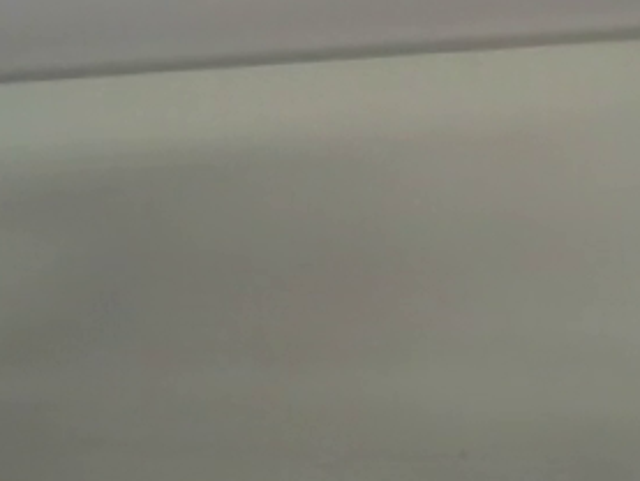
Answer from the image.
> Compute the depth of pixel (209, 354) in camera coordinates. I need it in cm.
40.9 centimetres.
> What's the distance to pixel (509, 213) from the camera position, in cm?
42.0 centimetres.
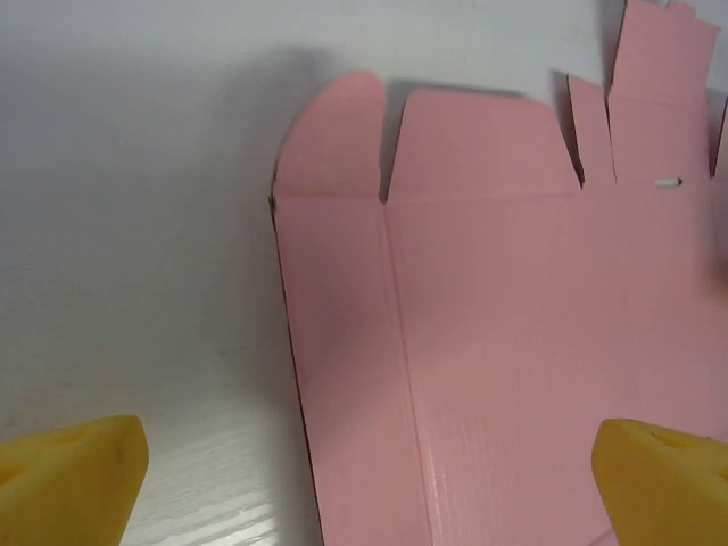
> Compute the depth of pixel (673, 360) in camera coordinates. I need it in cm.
22.5 centimetres.
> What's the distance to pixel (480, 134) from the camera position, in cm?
16.0 centimetres.
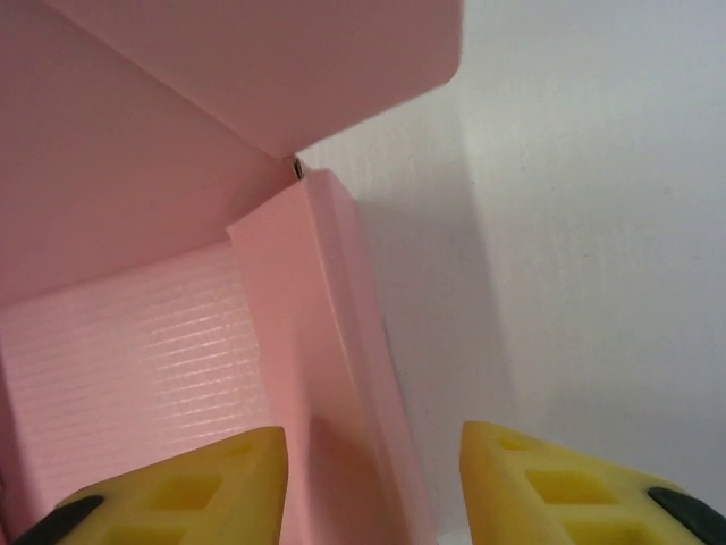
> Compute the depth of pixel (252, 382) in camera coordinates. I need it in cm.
13.1 centimetres.
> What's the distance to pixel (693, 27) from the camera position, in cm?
10.5 centimetres.
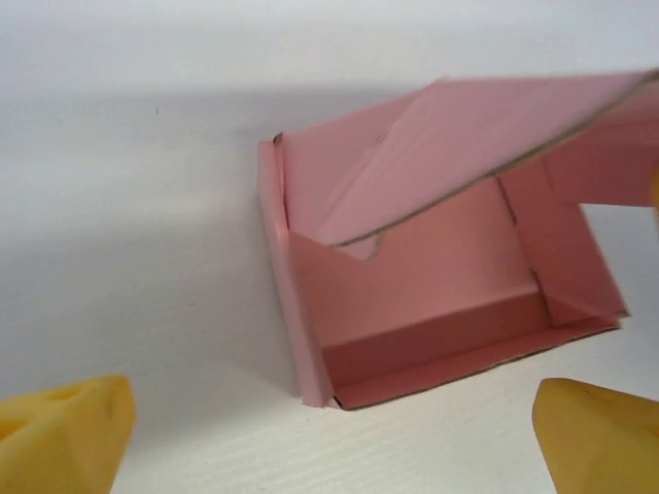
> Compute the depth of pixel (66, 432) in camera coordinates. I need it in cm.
7.3 centimetres.
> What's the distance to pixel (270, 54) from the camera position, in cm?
22.4 centimetres.
